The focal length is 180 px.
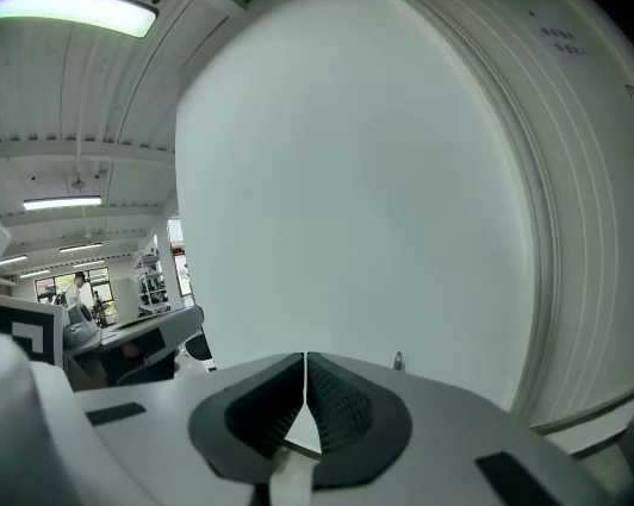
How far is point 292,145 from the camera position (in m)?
0.570

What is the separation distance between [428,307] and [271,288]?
0.535 metres

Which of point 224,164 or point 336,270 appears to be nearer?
point 336,270

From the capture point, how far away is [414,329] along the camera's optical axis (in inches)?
17.77

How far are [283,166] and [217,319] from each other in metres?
0.856

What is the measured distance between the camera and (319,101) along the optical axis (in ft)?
1.663

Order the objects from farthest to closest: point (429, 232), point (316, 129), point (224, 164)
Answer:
point (224, 164) > point (316, 129) > point (429, 232)

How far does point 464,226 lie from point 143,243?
6881 mm

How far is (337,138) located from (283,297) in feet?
1.864

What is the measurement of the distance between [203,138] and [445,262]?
4.054 feet

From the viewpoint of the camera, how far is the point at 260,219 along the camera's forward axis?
66.1 cm

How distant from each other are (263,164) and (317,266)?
0.433 metres

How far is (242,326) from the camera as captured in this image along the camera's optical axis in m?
0.782

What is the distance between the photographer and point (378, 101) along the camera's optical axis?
43.1 centimetres

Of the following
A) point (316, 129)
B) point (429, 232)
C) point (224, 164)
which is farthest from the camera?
point (224, 164)

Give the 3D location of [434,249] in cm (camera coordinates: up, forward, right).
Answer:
(1.1, 41.8, 30.1)

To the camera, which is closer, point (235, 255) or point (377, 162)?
point (377, 162)

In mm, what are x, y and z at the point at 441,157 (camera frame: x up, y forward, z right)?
(246, 384, 320)

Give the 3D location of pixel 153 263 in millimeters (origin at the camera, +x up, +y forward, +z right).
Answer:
(-242, 3752, -4367)

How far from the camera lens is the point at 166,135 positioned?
5.560ft

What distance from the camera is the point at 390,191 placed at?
1.492ft

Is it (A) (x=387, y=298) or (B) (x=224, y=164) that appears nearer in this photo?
(A) (x=387, y=298)

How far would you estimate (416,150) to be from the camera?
16.13 inches
